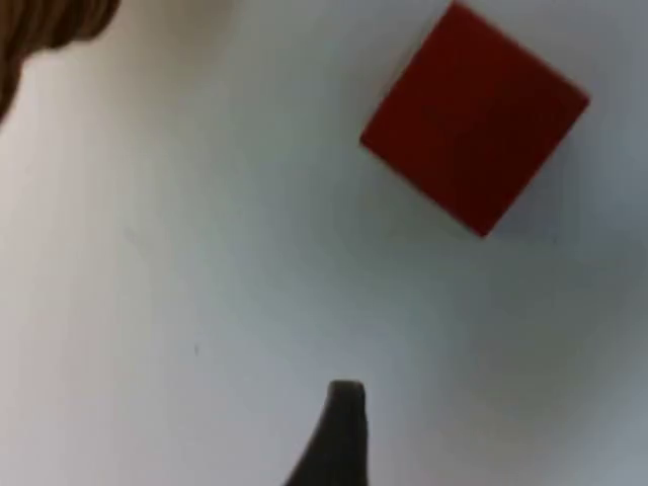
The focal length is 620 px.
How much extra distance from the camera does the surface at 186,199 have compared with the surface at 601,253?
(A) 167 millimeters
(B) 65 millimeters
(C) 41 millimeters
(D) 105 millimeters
C

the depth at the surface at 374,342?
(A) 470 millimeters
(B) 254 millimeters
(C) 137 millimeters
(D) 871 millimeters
B

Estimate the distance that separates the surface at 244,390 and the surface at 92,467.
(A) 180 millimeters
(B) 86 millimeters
B

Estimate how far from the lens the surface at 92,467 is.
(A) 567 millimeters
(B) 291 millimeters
B

